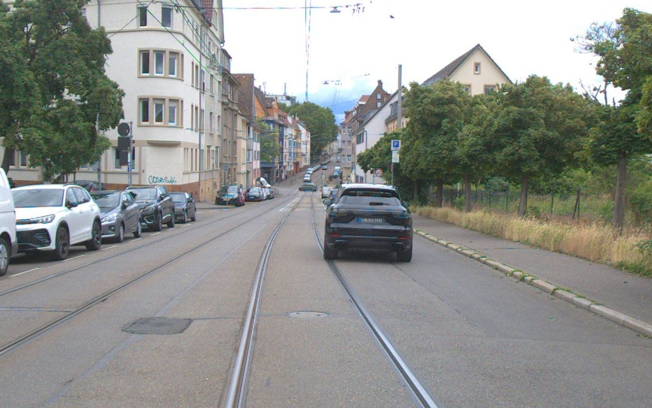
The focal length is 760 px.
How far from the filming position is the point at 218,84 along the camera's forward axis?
75482 mm

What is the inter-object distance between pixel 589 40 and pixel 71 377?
15782mm

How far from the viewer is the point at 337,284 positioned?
1255cm

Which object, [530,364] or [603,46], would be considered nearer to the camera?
[530,364]

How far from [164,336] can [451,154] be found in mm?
25034

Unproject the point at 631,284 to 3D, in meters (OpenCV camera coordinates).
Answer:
(5.31, 1.34, 13.12)

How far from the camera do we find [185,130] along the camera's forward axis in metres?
57.7

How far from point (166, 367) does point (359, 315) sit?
3.36m

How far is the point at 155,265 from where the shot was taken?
1492 cm

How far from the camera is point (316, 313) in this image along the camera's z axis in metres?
9.69

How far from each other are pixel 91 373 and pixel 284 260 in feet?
33.2

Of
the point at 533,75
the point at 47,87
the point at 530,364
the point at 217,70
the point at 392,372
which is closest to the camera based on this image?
the point at 392,372

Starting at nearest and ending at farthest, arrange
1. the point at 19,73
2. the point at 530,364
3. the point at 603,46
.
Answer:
the point at 530,364 < the point at 603,46 < the point at 19,73

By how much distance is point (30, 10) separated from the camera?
2765 cm

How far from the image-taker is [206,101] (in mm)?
68552

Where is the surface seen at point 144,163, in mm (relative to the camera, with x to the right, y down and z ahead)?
(-13062, -2797, 55144)

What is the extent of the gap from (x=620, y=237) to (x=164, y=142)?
1693 inches

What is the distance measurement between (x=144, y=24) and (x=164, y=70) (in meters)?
8.78

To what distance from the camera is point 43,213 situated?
16511 mm

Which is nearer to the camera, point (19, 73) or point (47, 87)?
point (19, 73)

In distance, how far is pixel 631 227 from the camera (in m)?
16.7

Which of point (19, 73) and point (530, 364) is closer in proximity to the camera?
point (530, 364)

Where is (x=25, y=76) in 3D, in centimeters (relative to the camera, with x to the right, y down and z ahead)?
(-1052, -425, 2690)
